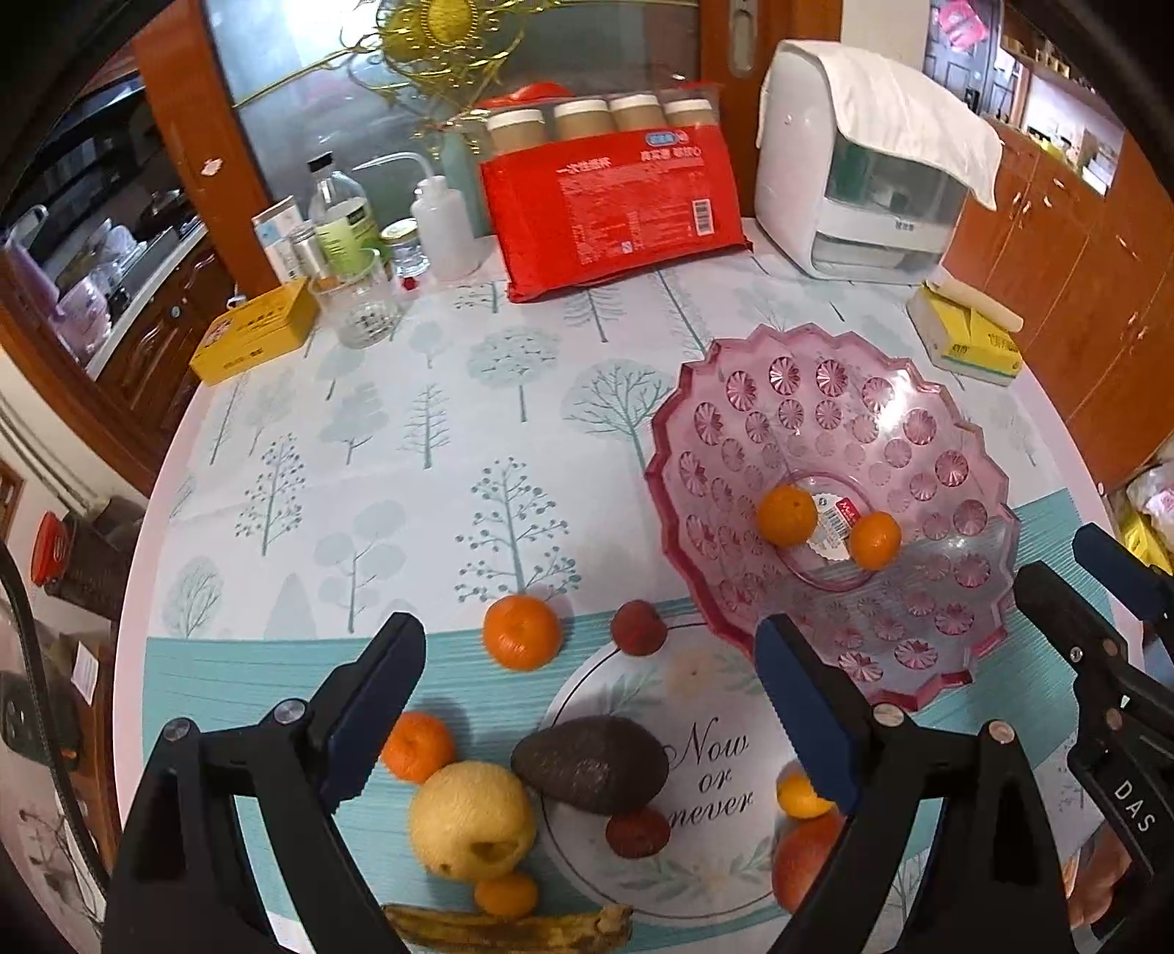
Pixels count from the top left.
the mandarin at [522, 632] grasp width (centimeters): 4.7
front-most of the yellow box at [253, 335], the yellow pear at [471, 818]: yellow pear
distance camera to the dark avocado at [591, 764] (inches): 7.5
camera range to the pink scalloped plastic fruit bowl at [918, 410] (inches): 11.1
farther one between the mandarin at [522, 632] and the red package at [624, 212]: red package
